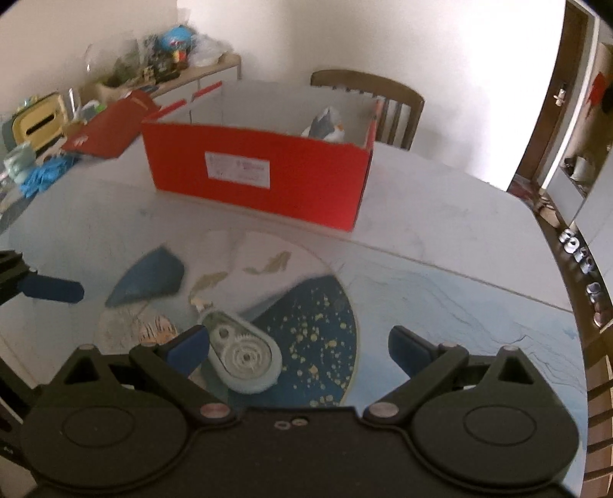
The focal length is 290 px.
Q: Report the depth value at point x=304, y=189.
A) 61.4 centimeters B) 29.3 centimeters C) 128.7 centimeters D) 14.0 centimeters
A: B)
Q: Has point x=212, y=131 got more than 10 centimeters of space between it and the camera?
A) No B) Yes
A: B)
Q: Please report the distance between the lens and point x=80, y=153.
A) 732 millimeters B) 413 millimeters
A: B)
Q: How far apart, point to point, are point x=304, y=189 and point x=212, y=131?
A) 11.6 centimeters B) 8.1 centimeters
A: A)
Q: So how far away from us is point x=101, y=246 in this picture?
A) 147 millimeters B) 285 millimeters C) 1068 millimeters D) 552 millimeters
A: B)
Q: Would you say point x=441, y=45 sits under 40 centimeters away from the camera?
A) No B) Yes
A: A)
